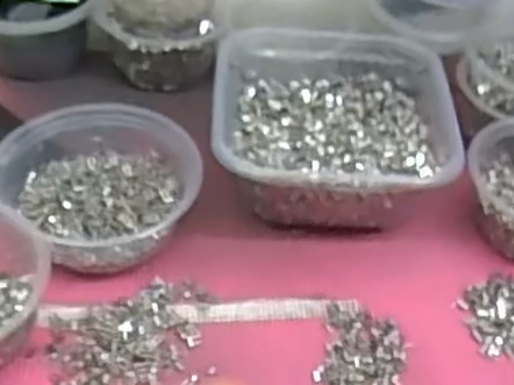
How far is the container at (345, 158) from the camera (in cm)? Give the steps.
Opposite edges: (210, 133), (461, 135)
True size ≈ 19.5 cm
Size in pixels = √((461 - 210)² + (135 - 133)²) = 251 px
Focal length ≈ 780 px
Depth = focal length × true size / size in pixels = 780 × 19.5 / 251 = 60.6 cm
